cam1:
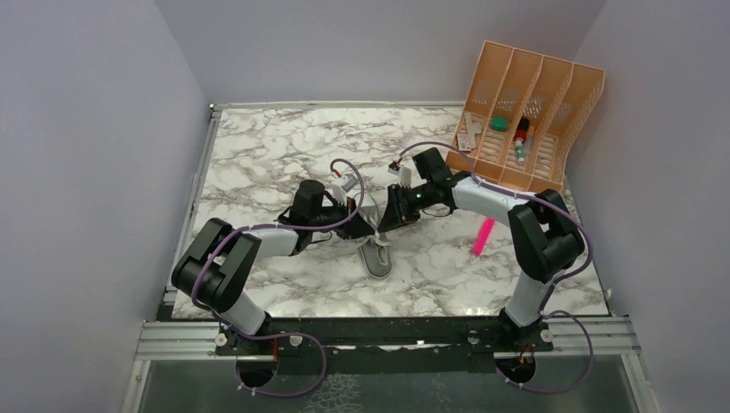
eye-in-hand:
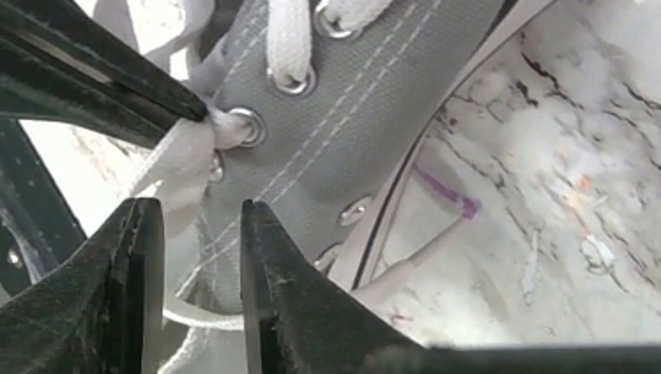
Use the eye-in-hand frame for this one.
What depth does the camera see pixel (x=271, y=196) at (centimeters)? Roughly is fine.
17

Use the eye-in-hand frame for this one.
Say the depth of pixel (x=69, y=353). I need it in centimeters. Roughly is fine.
7

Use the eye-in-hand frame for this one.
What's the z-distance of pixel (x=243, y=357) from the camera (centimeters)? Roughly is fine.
20

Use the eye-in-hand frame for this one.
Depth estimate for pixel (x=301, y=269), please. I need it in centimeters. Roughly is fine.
11

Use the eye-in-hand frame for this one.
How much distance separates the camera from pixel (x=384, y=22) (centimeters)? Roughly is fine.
14

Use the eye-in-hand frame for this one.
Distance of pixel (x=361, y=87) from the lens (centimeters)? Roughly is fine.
15

